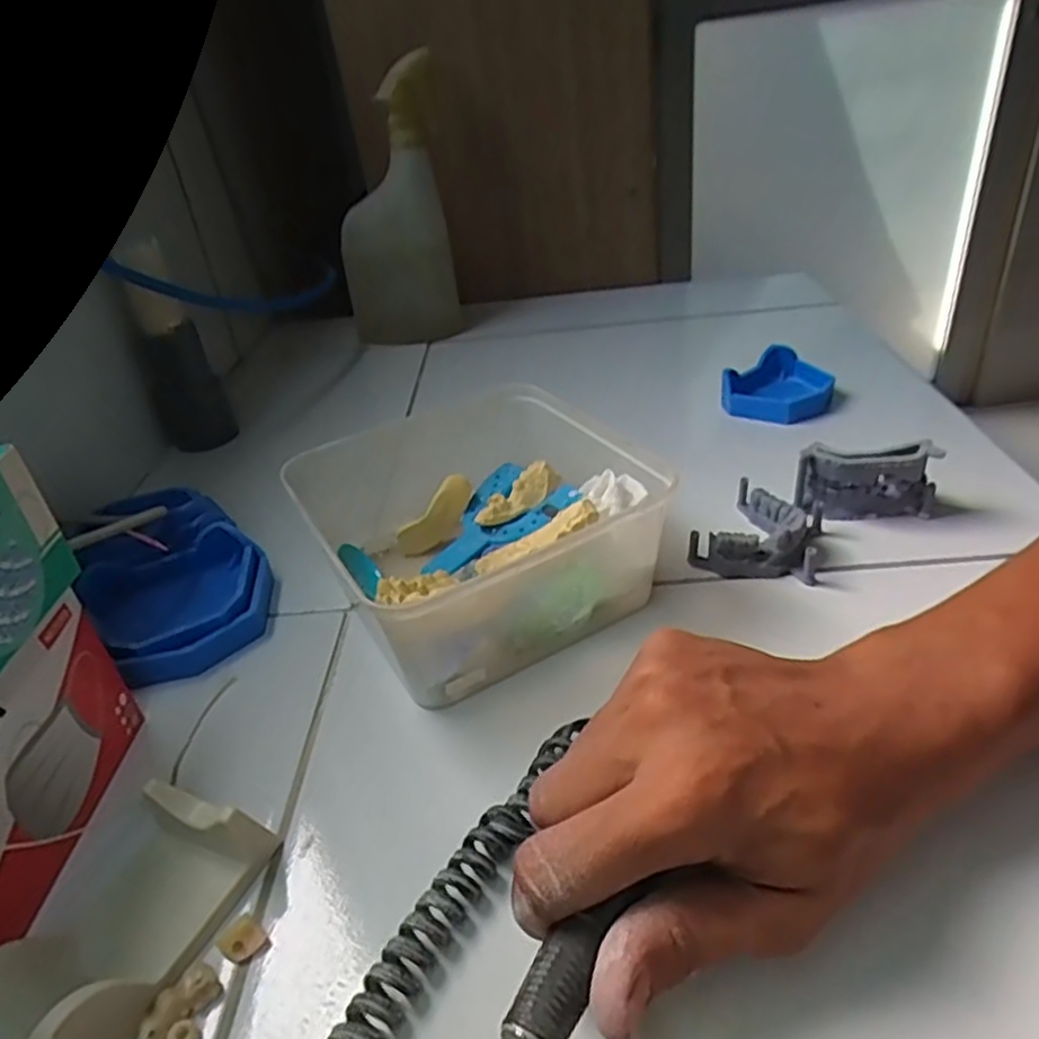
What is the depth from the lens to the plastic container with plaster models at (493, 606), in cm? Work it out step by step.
Edges: (365, 627), (670, 474)
Real size across the line of sight ≈ 17.9 cm
Size in the image = √((670 − 365)² + (627 − 474)²) = 341 px
Focal length ≈ 750 px
Distance = focal length × real size / size in the image = 750 × 17.9 / 341 = 39.4 cm
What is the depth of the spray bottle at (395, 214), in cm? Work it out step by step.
Edges: (398, 58), (432, 342)
Real size across the line of sight ≈ 27.3 cm
Size in the image = √((432 − 398)² + (342 − 58)²) = 286 px
Distance = focal length × real size / size in the image = 750 × 27.3 / 286 = 71.6 cm
